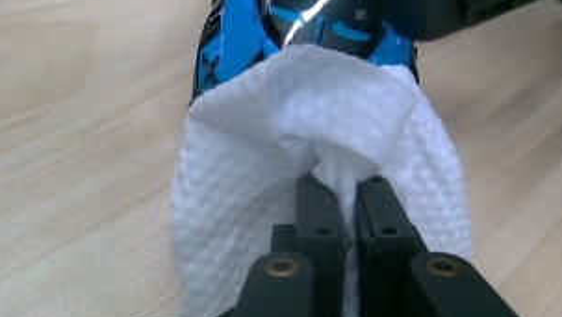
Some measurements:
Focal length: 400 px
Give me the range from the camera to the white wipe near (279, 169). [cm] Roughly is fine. 9
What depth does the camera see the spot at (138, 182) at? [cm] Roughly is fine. 12
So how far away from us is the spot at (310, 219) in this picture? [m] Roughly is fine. 0.08
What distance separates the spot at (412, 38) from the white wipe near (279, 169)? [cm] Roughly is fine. 6
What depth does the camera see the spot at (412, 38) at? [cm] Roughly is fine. 12
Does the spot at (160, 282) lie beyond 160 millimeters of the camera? No.
